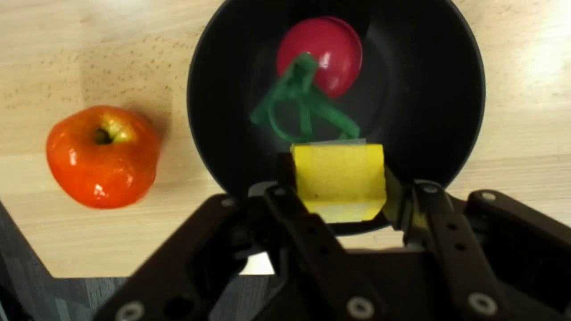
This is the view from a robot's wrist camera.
Query: Which is closest to the camera between the yellow block at x=341, y=180 and point x=249, y=29?
(A) point x=249, y=29 (B) the yellow block at x=341, y=180
Result: (B)
Query: distance from camera to point x=68, y=169?
(A) 123 mm (B) 239 mm (C) 32 mm (D) 63 mm
Result: (B)
Query: What's the depth of point x=297, y=300 in this frame?
(A) 78 mm (B) 368 mm (C) 169 mm (D) 798 mm
Result: (A)
